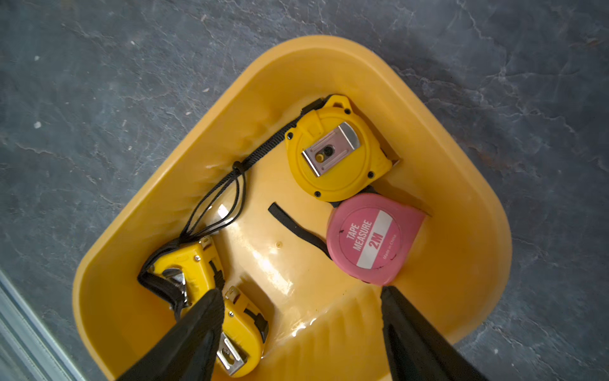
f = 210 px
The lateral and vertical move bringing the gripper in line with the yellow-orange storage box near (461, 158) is 2.9 inches to the right and 2.1 inches up.
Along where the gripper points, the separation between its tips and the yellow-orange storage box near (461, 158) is 1.2 inches.
